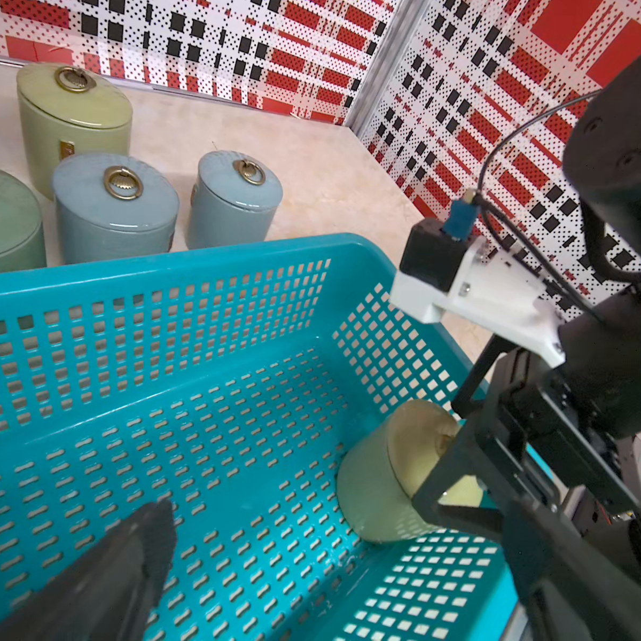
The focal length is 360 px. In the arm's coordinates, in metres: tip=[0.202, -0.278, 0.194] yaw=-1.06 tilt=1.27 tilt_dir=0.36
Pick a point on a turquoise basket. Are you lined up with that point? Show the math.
Turquoise basket: at (98, 289)
Spot straight below the gripper: (195, 613)
Error right in the image ~ -0.103 m
Error up in the image ~ 0.115 m
Image right, in the arm's axes = (cos(yaw), sin(yaw)) = (cos(-1.06), sin(-1.06)) = (0.489, -0.872)
Image up, in the arm's axes = (-sin(yaw), cos(yaw)) = (0.872, 0.489)
Move = error right * image right + error up * image up = -0.103 * (0.489, -0.872) + 0.115 * (0.872, 0.489) = (0.050, 0.146) m
Target = tip + move = (0.202, -0.278) + (0.050, 0.146) = (0.252, -0.132) m
Distance to move = sqrt(0.050**2 + 0.146**2) = 0.154 m
Lined up (within 0.02 m)? 0.154 >= 0.02, so no
